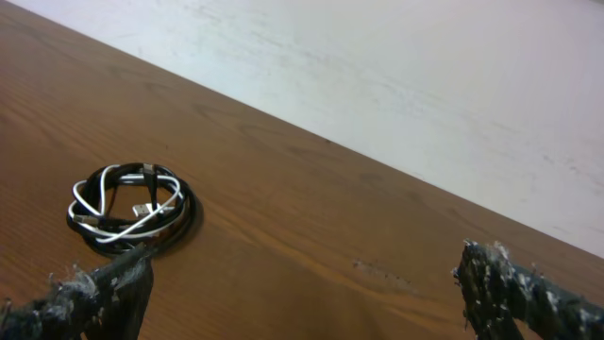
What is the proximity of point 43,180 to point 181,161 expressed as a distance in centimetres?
14.7

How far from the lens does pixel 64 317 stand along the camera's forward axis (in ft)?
0.211

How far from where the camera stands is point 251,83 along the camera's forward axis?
0.628 m

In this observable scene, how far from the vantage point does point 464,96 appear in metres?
0.522

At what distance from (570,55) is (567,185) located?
22.2 centimetres

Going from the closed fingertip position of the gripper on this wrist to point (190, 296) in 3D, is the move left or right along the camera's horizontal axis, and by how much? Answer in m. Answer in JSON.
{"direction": "left", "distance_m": 0.094}

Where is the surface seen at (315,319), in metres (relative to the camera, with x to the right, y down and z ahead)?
(0.015, 0.138, 0.279)

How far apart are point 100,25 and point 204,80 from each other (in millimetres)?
274

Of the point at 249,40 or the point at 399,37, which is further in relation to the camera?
the point at 249,40

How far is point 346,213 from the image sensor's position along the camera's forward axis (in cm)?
42.9

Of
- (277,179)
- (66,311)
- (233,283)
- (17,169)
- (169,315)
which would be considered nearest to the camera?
(66,311)

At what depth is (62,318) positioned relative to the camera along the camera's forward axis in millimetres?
64

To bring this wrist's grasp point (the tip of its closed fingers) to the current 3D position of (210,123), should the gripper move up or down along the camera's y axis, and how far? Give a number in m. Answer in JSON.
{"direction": "up", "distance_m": 0.113}

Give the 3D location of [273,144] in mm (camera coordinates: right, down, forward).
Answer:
(-45, -43, 536)

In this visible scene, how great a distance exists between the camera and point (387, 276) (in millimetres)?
352

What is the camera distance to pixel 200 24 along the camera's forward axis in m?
0.607

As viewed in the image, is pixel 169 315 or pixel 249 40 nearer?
pixel 169 315

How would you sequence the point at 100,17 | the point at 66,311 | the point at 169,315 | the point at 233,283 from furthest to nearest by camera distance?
1. the point at 100,17
2. the point at 233,283
3. the point at 169,315
4. the point at 66,311

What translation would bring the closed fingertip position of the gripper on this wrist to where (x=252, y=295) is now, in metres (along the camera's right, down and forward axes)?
(-0.043, 0.081, 0.186)

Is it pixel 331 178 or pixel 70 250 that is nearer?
pixel 70 250

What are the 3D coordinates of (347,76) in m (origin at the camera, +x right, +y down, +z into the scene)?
(0.089, -0.171, 0.565)

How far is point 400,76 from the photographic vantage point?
0.538 meters

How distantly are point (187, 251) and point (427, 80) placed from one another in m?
0.466

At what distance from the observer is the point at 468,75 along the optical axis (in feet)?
1.661

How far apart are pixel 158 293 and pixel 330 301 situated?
0.158m

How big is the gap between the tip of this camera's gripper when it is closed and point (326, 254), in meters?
0.266

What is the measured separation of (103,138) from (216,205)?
0.186m
